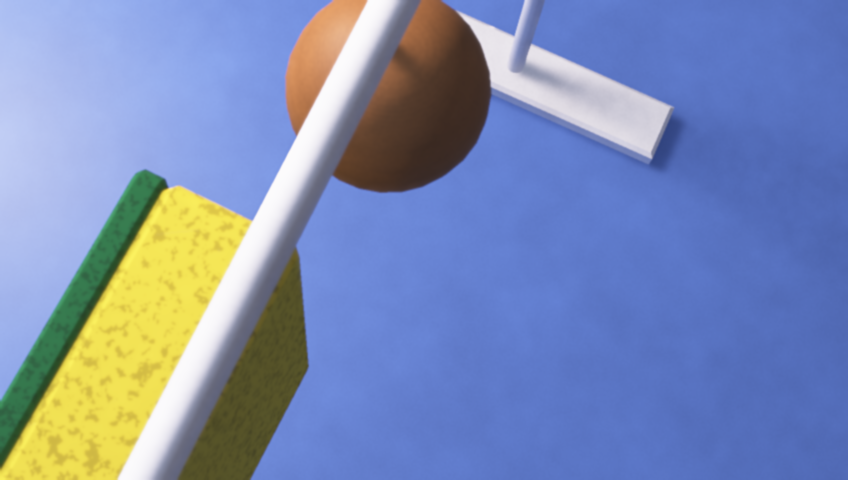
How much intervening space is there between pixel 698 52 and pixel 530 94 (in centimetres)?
9.4

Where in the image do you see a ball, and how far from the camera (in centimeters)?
(408, 101), 26.7 centimeters

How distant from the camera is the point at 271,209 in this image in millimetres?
237

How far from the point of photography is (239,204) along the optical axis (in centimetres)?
66.6

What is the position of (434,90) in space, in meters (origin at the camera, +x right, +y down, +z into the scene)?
(0.002, -0.029, 0.268)

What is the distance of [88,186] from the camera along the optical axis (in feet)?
2.177

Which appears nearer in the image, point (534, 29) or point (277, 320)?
point (277, 320)

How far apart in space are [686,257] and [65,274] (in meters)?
0.297

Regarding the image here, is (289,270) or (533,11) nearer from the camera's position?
(289,270)

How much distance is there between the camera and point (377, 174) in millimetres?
276

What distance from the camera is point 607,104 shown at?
2.227 feet

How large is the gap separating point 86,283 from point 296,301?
0.046 meters

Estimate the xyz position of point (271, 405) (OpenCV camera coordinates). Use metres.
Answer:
(-0.035, 0.038, 0.315)

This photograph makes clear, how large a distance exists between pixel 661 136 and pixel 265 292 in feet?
1.542

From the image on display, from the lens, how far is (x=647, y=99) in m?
0.681

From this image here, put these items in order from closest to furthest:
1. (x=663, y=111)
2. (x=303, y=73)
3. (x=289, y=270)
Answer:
(x=289, y=270)
(x=303, y=73)
(x=663, y=111)

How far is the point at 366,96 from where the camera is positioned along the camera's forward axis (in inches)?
9.66

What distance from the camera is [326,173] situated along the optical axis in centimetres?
24.1
